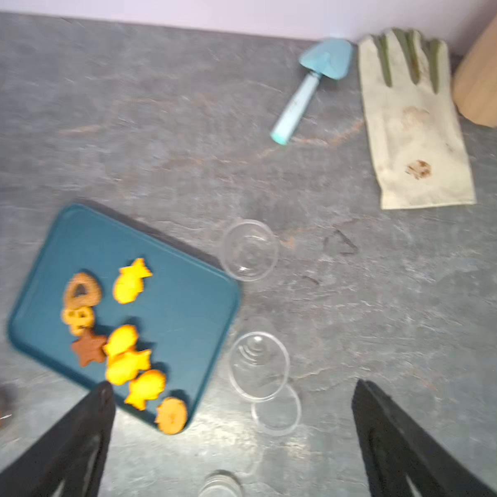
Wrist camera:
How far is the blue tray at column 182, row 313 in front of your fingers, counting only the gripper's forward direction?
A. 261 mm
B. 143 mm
A
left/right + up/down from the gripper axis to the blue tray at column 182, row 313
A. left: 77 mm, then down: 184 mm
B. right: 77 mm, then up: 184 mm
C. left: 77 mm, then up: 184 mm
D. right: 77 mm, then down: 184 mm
A
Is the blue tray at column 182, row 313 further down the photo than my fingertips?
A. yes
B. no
B
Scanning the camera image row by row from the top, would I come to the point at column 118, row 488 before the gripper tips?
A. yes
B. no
B
